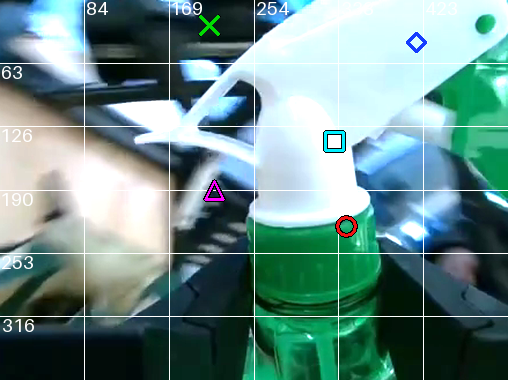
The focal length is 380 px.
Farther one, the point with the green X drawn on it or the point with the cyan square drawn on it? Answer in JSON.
{"value": "point with the green X drawn on it"}
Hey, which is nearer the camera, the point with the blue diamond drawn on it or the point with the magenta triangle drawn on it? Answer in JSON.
{"value": "point with the blue diamond drawn on it"}
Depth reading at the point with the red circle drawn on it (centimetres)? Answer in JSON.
{"value_cm": 8.3}
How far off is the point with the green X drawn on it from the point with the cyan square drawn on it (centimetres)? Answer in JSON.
{"value_cm": 19.3}
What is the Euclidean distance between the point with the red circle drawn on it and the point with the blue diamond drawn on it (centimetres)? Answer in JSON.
{"value_cm": 4.2}
